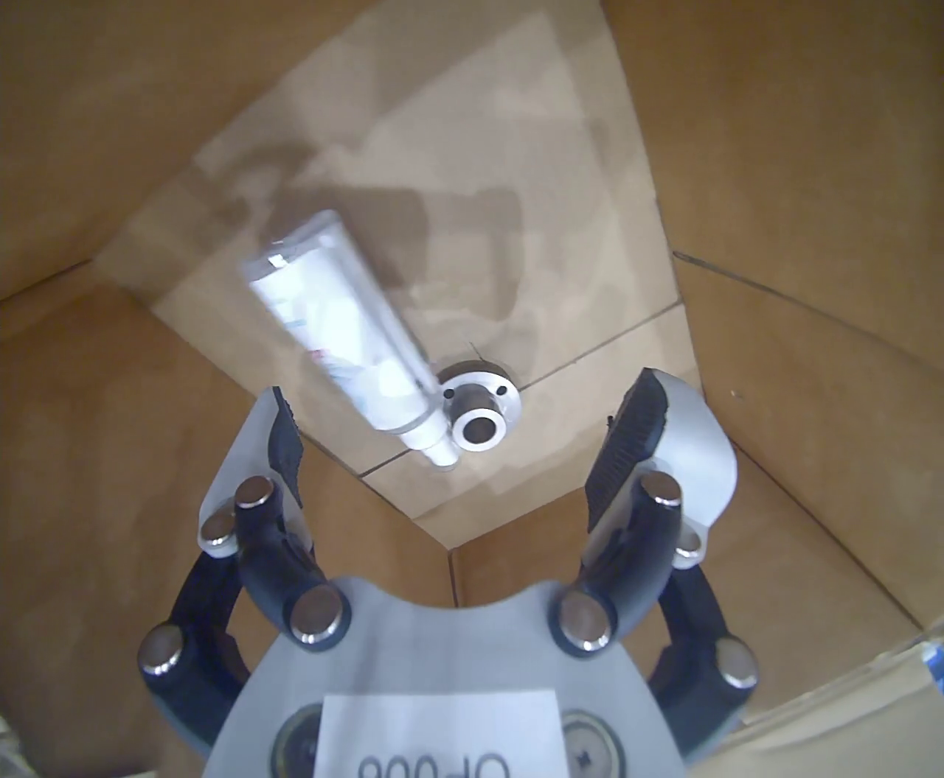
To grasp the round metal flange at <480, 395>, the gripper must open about 4.4 cm.
